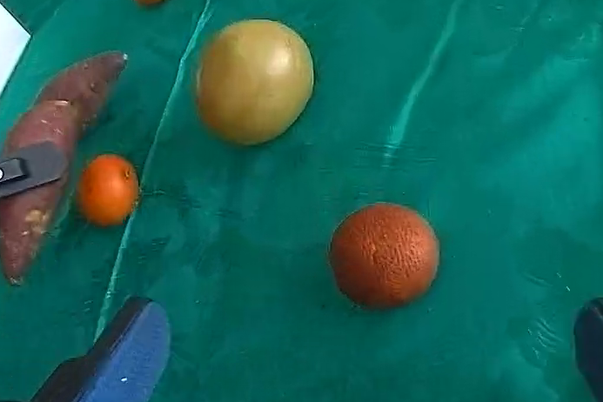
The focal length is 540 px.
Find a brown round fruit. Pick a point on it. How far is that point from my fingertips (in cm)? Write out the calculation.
Where the fingertips would meet: at (372, 300), depth ≈ 12.9 cm
Brown round fruit: at (383, 256), depth ≈ 15.1 cm
Ahead = object depth − fingertip depth = 15.1 − 12.9 = 2.2 cm
Right of the fingertips ≈ 0.3 cm
Down from the fingertips ≈ -0.7 cm
Distance = √(ahead² + right² + down²) = √(2.2² + 0.3² + (-0.7)²) = 2.3 cm
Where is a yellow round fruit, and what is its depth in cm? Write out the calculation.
Pixel: (257, 68)
Opposite edges: (254, 20), (254, 144)
Apparent span = 144 − 20 = 124 px
Physical span ≈ 5.1 cm
Depth = focal length × physical span / apparent span = 540 × 5.1 / 124 = 22.2 cm
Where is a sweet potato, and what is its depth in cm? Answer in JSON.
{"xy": [24, 217], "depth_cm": 21.2}
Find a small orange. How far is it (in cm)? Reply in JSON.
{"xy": [107, 189], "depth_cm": 22.2}
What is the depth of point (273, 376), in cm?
16.5
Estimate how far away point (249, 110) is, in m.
0.210
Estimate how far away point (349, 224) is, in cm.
16.0
